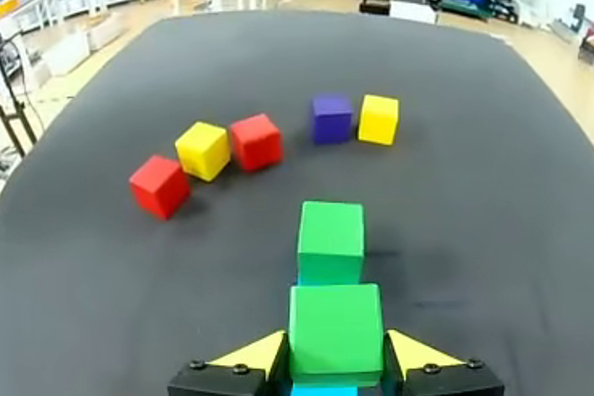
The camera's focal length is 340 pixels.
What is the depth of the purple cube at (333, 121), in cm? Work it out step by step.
Real size ~ 4.1 cm
Edges: (333, 95), (333, 142)
Size in the image = 142 - 95 = 47 px
Distance = focal length * real size / size in the image = 340 * 4.1 / 47 = 29.7 cm
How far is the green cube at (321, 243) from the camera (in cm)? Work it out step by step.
Real size ~ 2.9 cm
Edges: (298, 243), (363, 243)
Size in the image = 363 - 298 = 65 px
Distance = focal length * real size / size in the image = 340 * 2.9 / 65 = 15.2 cm
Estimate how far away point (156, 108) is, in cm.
30.9
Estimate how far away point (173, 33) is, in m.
0.46
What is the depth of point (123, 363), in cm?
15.3
